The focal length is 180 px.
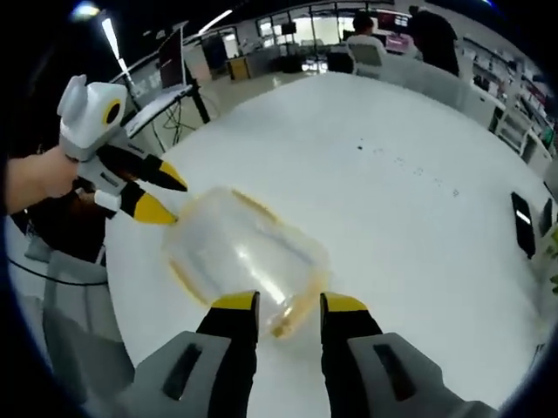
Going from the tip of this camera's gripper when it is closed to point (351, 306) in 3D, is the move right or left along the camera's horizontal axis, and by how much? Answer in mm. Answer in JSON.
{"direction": "right", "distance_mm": 26}

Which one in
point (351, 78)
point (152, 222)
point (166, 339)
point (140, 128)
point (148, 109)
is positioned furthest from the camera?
point (351, 78)

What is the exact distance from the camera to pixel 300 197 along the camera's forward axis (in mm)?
280

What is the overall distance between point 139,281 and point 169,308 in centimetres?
9.9

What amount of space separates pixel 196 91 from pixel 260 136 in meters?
0.492

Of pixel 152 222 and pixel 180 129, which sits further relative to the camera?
pixel 180 129

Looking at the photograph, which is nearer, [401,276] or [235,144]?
[401,276]

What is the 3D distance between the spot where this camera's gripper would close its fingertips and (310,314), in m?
0.080

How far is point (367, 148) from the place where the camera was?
1.070ft

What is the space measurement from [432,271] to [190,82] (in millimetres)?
772

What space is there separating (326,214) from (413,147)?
26.8 centimetres

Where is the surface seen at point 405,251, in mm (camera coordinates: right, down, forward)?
(155, 51, 199)

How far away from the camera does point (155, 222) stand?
153 millimetres

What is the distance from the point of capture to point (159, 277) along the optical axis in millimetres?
235

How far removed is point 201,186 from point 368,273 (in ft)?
1.070

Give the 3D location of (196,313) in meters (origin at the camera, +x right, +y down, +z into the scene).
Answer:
(-0.118, 0.134, 0.196)

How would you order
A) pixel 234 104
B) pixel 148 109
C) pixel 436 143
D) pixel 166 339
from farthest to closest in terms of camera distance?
pixel 234 104 → pixel 148 109 → pixel 436 143 → pixel 166 339

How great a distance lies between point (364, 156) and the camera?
1.027ft

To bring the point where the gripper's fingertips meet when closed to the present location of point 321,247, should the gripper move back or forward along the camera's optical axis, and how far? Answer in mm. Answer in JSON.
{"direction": "forward", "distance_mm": 99}

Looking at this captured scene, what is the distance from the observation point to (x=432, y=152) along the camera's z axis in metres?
0.296

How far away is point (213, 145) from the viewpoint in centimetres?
43.2

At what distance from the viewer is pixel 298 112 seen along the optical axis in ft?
1.513

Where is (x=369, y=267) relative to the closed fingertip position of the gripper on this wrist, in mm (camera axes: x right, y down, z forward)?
(88, 12, 71)

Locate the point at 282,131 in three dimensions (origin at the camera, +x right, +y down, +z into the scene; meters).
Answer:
(-0.008, -0.192, 0.409)

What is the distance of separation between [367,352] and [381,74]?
101.8cm

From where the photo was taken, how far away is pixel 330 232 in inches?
9.32

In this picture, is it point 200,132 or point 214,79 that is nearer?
point 200,132
